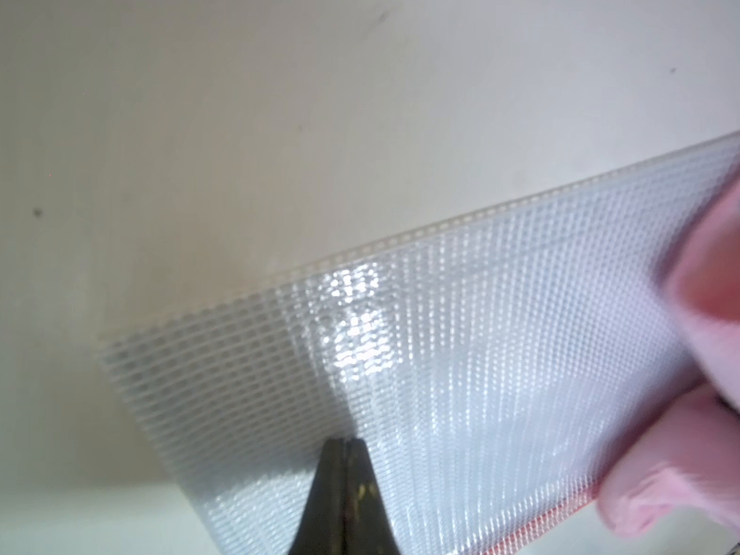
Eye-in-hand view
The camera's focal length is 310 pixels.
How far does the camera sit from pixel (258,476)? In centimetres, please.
8.7 cm

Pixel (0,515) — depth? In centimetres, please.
6.1 cm

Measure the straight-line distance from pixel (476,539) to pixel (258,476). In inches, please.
4.6 in

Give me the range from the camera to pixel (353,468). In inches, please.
3.1 in

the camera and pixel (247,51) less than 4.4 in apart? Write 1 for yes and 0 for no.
1

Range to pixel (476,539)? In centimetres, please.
14.9 cm

